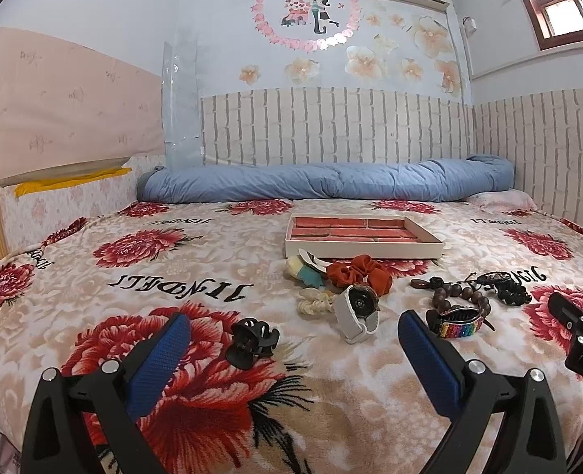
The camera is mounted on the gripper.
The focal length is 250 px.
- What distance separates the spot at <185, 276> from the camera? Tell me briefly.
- Approximately 16.4 in.
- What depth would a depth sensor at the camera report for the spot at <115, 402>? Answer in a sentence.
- It's about 1.9 in away.
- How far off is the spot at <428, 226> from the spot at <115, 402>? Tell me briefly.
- 31.0 in
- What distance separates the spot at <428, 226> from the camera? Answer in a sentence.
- Its depth is about 26.8 in.
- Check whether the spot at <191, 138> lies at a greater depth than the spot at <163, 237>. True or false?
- True.
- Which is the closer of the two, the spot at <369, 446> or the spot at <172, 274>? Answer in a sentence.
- The nearer one is the spot at <369, 446>.
